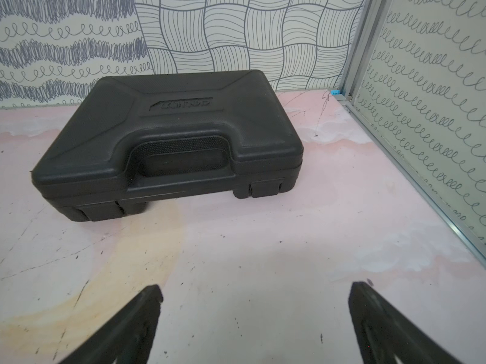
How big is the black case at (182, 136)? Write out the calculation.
Real span ≈ 23.3 cm
Edge pixels: (42, 157), (289, 121)
Span in pixels = √((289 − 42)² + (157 − 121)²) = 250 px
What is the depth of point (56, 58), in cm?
35.1
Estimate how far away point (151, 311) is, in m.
0.09
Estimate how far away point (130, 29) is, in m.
0.34
